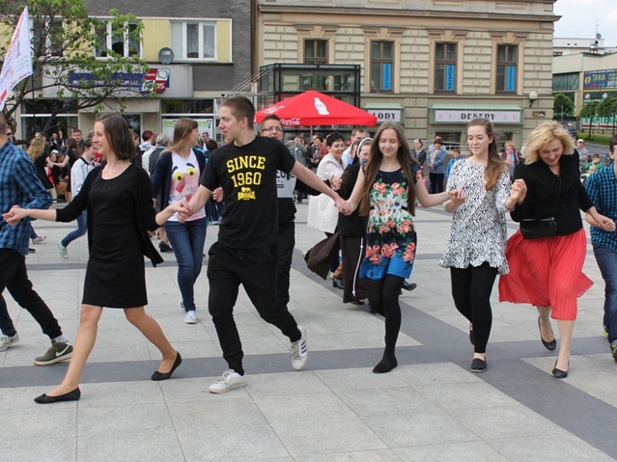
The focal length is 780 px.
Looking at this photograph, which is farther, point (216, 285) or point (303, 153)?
point (303, 153)

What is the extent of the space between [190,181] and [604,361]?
12.5ft

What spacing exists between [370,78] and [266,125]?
27.1m

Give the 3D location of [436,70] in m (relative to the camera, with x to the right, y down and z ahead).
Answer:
(5.55, -6.93, 33.85)

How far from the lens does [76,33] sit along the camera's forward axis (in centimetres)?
1990

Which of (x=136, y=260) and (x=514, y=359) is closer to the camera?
(x=136, y=260)

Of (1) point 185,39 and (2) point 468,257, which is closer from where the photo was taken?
(2) point 468,257

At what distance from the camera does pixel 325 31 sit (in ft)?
105

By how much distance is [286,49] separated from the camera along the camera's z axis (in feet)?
104

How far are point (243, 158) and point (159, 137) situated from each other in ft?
23.4

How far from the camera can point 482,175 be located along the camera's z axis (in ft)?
18.4

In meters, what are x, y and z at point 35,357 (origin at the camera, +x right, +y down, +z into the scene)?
(-2.05, 0.95, 5.80)

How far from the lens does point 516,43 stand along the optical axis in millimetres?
34814

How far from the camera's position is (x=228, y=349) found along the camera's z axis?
5052 mm

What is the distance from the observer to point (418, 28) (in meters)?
33.3

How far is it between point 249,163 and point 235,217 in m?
0.36

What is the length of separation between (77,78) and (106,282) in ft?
74.3

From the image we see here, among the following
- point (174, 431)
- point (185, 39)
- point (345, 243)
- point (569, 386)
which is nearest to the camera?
point (174, 431)

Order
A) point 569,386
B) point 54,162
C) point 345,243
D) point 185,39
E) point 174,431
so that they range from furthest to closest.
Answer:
1. point 185,39
2. point 54,162
3. point 345,243
4. point 569,386
5. point 174,431

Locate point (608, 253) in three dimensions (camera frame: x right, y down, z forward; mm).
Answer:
(2347, 174, 6153)

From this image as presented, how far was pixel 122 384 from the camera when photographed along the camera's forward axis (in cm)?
516

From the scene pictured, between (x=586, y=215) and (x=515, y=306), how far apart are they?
1.93 m

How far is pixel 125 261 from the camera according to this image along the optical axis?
4792 millimetres
